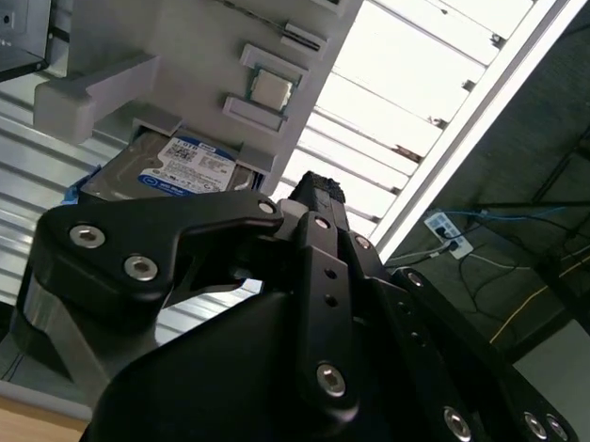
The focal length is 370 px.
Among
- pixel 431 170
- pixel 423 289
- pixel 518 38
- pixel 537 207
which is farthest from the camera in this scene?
pixel 537 207

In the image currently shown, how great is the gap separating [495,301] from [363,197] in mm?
1427

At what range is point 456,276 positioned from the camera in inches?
58.51

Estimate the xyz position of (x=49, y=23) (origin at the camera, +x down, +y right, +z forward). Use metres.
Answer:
(-0.171, -0.213, 0.316)

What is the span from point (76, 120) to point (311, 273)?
191 millimetres

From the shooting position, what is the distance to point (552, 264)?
138.2 cm

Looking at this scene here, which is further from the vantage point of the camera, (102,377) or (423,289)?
(423,289)

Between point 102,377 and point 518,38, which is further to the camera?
point 518,38

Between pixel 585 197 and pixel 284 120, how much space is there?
4.475ft

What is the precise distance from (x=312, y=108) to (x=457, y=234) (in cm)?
117.6

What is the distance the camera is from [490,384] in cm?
9.2

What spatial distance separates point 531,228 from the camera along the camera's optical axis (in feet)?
4.355

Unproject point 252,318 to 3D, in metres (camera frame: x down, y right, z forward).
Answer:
(0.021, -0.009, 0.082)

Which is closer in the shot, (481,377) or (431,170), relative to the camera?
(481,377)

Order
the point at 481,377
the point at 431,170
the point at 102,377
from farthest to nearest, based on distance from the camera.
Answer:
1. the point at 431,170
2. the point at 481,377
3. the point at 102,377

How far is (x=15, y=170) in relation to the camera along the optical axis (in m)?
0.395

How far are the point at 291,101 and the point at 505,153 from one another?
1.131 meters

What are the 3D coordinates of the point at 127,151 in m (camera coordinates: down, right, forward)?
(-0.052, -0.127, 0.280)

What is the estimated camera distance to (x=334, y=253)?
11.5 centimetres

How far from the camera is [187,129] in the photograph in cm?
35.4

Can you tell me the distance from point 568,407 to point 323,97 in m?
1.718

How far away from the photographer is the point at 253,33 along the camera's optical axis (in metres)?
0.308

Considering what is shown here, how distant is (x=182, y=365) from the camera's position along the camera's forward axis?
6.3 centimetres
